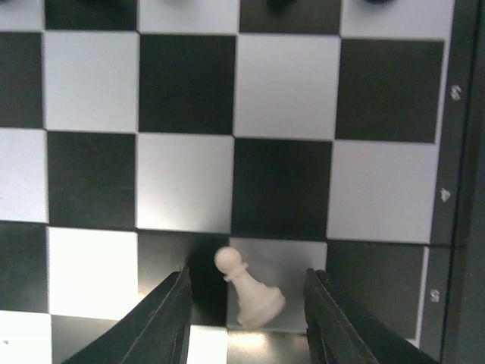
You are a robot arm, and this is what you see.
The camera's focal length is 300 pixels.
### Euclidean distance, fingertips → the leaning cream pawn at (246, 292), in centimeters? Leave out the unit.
0.7

